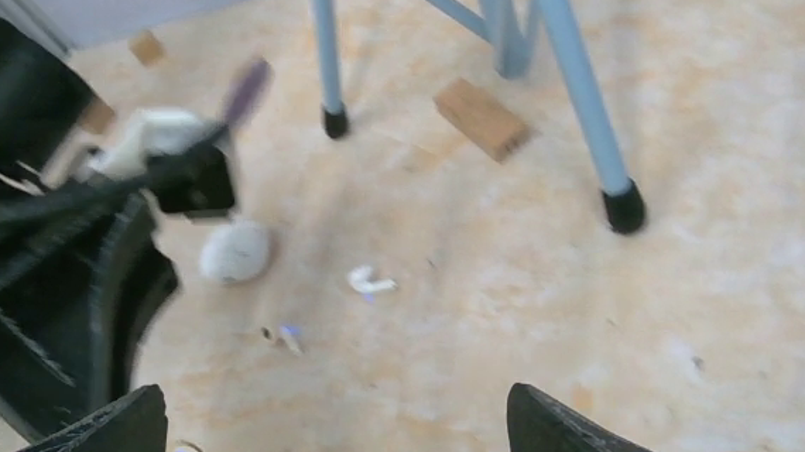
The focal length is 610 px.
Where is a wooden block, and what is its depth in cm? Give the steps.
Location: (475, 112)
Endpoints: (466, 136), (496, 99)
Span in pixels = sqrt((496 - 466)**2 + (136 - 99)**2) = 48 px
Actual span ~ 3.2 cm
Depth = focal length * actual span / span in pixels = 610 * 3.2 / 48 = 40.7 cm
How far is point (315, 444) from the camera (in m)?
0.351
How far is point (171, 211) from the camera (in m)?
0.310
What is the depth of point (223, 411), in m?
0.392
